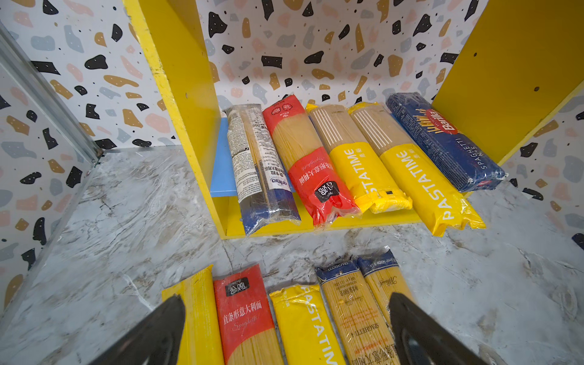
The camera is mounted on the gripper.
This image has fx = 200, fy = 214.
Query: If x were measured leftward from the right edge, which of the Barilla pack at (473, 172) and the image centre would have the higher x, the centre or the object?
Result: the centre
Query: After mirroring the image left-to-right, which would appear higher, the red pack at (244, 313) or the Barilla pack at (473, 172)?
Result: the Barilla pack
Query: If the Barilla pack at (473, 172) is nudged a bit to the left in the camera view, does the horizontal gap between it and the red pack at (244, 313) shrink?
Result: yes
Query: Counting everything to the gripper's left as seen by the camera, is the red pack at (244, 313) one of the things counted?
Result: yes
